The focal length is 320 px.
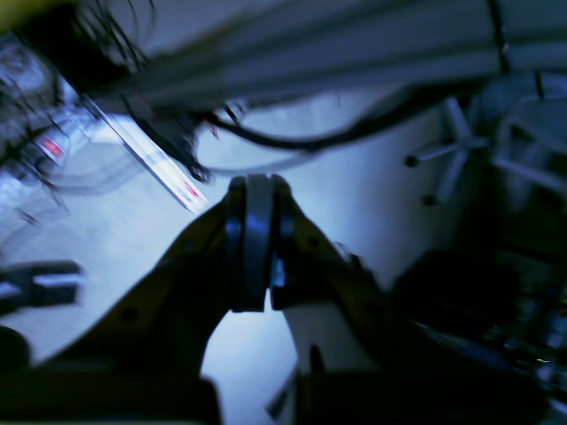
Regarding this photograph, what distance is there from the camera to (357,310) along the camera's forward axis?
6.4cm

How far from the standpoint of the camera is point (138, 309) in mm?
59

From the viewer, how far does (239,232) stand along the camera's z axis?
90 millimetres

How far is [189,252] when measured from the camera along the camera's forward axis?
79mm
